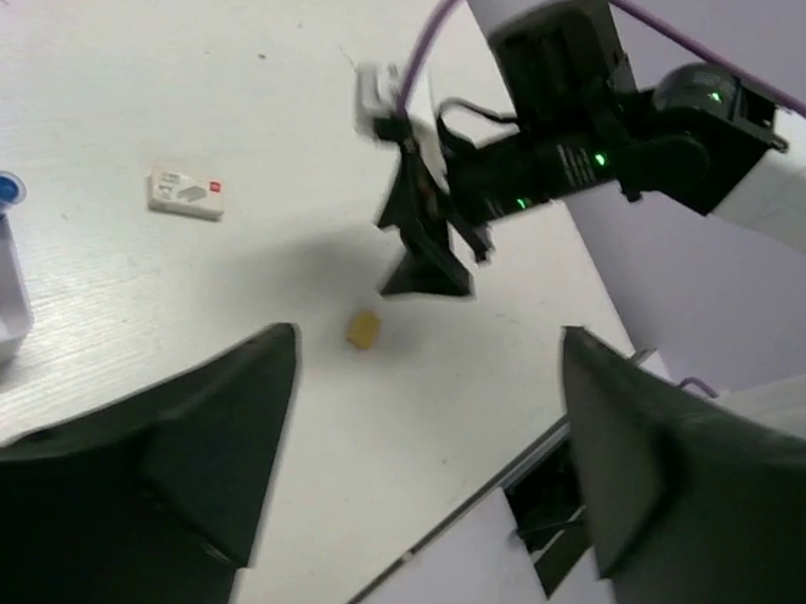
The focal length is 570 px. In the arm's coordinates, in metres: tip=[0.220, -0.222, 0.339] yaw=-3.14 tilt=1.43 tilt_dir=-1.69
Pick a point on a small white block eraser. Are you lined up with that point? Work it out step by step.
Small white block eraser: pixel (175, 192)
Going straight down, the gripper lands at: (120, 475)
Gap right in the image ≈ -0.019 m, ignoring height (the point only appears right of the landing spot because of the viewpoint)
Gap up in the image ≈ 0.207 m
Image right, in the arm's axes = (cos(yaw), sin(yaw)) = (cos(-3.14), sin(-3.14)) = (-1.000, -0.002)
Image up, in the arm's axes = (-sin(yaw), cos(yaw)) = (0.002, -1.000)
Move = gap right * image right + gap up * image up = -0.019 * (-1.000, -0.002) + 0.207 * (0.002, -1.000) = (0.019, -0.207) m
Goal = tip + move = (0.220, -0.222) + (0.019, -0.207) = (0.239, -0.429) m
Distance to move = sqrt(0.019^2 + (-0.207)^2) = 0.208 m
Lined up (within 0.02 m)? 0.208 >= 0.02, so no
